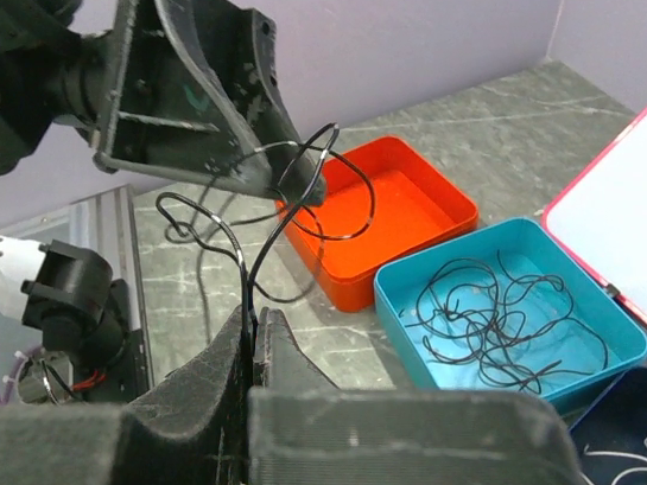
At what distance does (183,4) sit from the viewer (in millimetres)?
231

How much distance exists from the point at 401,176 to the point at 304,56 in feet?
0.71

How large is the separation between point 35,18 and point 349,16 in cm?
52.3

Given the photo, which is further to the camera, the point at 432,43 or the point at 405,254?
the point at 432,43

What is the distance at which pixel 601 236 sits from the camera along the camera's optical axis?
21.49 inches

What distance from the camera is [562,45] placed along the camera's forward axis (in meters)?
0.84

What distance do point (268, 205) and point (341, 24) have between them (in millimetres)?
268

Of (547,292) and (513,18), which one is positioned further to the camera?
(513,18)

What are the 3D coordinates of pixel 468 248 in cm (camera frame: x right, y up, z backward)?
(15.4, -0.7, -56.6)

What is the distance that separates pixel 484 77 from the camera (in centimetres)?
86.3

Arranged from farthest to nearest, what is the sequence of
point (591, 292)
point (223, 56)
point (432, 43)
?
point (432, 43)
point (591, 292)
point (223, 56)

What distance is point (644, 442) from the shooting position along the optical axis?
447 mm

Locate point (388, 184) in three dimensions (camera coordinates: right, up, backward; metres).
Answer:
(0.086, 0.078, -0.704)

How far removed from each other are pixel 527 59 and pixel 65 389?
0.83m

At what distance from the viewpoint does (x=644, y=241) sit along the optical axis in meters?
0.52

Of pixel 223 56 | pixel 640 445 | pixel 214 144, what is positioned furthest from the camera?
pixel 640 445

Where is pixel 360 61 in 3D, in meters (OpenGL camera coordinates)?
(0.052, 0.264, -0.762)

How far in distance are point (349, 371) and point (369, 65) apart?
0.47 metres

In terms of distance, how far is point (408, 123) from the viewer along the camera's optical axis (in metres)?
0.79

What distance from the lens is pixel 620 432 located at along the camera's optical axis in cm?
45.3

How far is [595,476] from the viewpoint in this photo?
433 mm

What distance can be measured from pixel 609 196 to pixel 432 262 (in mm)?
189
